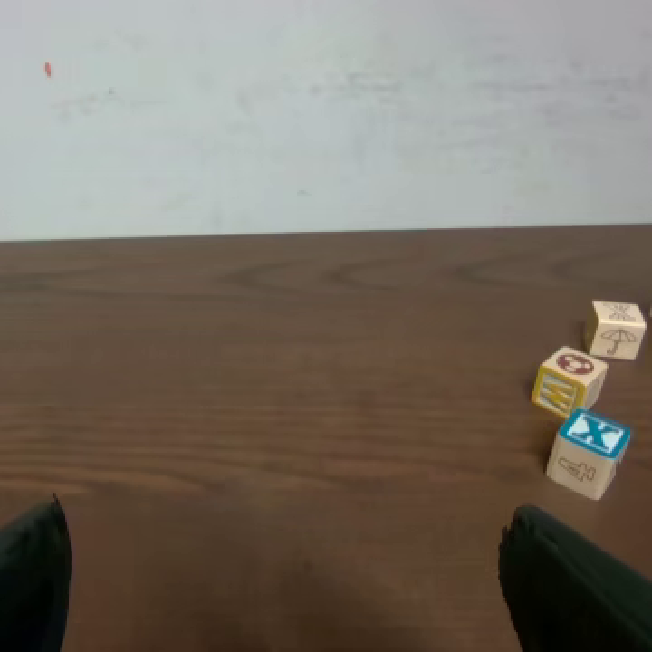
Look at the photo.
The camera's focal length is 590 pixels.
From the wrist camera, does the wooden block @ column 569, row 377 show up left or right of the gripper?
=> Right!
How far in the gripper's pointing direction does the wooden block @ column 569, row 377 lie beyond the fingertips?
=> Roughly 22.7 centimeters.
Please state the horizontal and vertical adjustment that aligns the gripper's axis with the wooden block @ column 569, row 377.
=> Right: 16.6 centimeters / down: 10.6 centimeters.
